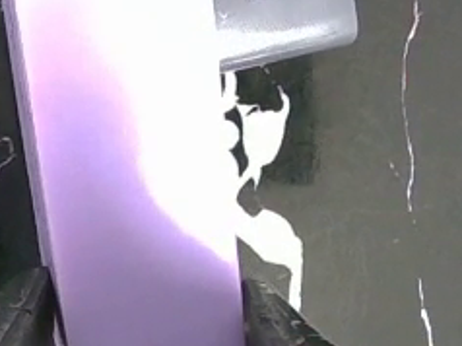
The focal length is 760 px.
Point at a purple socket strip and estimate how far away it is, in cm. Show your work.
Pixel: (121, 100)
Opposite edges: (20, 103), (219, 82)
Size in the image = √((219 - 20)² + (103 - 82)²) = 200 px
Actual size ≈ 3.1 cm
Distance = focal length × actual size / size in the image = 760 × 3.1 / 200 = 11.8 cm
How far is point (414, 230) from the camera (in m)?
0.225
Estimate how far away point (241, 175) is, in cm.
19.3
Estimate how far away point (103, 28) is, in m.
0.114
